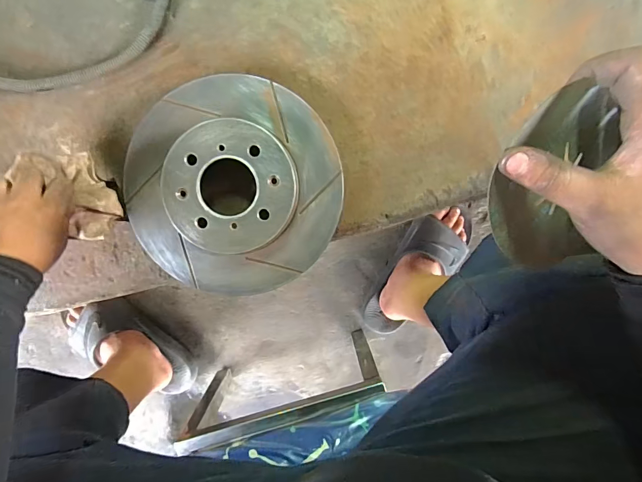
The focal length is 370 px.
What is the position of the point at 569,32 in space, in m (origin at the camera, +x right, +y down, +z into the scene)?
(0.295, -0.248, 0.439)

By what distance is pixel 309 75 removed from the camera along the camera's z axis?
0.446 meters

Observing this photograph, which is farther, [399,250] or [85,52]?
[399,250]

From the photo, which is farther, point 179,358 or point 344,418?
point 179,358

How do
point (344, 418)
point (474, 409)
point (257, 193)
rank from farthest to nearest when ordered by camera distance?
1. point (344, 418)
2. point (257, 193)
3. point (474, 409)

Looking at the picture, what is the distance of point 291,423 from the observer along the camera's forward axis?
506 mm

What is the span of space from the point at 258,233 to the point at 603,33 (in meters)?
0.470

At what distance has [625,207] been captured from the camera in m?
0.188

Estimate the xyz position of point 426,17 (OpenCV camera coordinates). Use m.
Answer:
(0.124, -0.264, 0.437)

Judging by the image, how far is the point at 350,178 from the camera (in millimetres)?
456

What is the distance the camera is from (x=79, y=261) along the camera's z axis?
1.541 ft

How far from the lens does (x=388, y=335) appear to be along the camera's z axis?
2.335ft

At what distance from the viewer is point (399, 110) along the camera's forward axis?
17.66 inches

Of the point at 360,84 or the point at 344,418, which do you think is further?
the point at 344,418

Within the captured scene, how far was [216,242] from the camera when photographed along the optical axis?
1.386 feet

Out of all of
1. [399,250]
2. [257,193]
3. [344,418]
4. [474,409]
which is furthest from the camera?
[399,250]

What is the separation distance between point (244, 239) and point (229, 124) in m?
0.128

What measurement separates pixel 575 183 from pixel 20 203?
1.450 ft

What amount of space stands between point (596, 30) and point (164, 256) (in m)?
0.580

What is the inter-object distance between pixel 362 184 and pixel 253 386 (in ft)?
1.590

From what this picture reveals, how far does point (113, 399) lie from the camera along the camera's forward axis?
0.503 m

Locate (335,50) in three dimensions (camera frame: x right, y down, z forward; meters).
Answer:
(0.018, -0.227, 0.440)

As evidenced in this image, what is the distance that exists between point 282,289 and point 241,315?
9.7 centimetres
